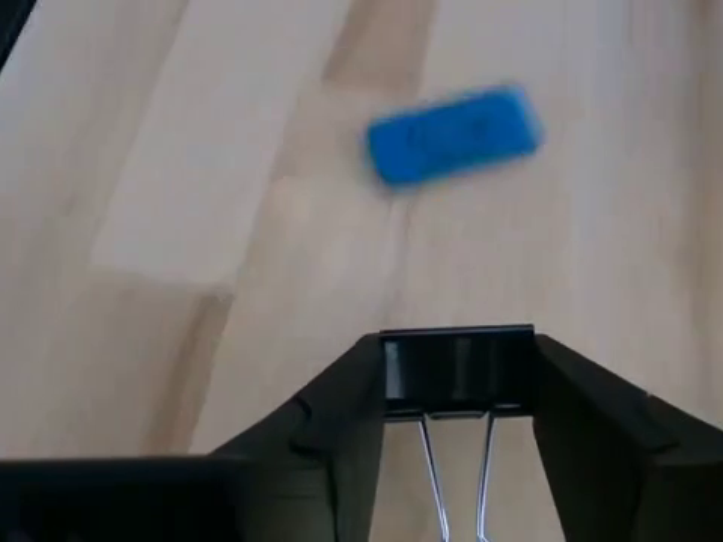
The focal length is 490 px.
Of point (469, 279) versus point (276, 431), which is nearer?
point (276, 431)

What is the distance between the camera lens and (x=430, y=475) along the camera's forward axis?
117 mm

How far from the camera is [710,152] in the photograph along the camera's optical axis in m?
0.14

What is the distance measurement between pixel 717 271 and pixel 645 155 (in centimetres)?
4.0

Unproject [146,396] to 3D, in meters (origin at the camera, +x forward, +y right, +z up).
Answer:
(0.131, -0.055, -0.032)

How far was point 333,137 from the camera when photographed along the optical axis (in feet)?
0.49

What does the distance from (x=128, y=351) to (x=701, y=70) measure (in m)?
0.19

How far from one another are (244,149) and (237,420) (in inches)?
3.08

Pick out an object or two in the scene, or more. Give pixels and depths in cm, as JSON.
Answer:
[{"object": "binder clip", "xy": [458, 374], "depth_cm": 9.8}]

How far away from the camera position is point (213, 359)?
0.434ft

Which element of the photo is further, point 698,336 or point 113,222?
point 113,222

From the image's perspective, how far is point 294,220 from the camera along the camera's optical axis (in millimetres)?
142

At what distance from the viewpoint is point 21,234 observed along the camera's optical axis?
0.15m

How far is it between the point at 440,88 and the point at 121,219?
0.338ft

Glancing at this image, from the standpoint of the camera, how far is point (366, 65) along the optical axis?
15.6cm

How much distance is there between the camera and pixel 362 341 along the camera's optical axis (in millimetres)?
102

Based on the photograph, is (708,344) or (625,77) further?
(625,77)

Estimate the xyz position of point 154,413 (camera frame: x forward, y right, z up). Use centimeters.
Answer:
(12.9, -5.2, -3.6)
